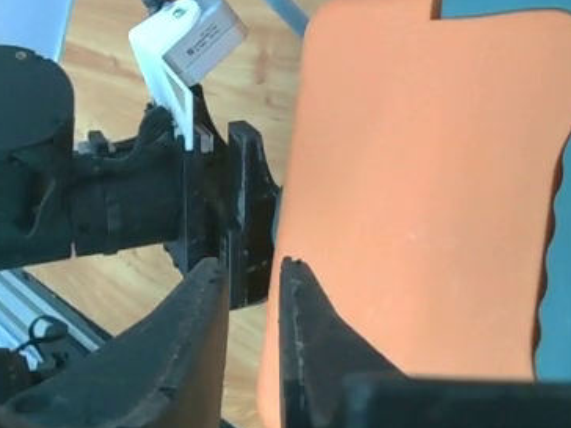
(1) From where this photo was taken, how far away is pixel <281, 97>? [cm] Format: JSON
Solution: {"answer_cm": 53.2}
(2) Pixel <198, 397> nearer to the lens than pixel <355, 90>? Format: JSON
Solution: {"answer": true}
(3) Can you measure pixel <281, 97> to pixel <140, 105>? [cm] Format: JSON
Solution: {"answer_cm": 18.5}
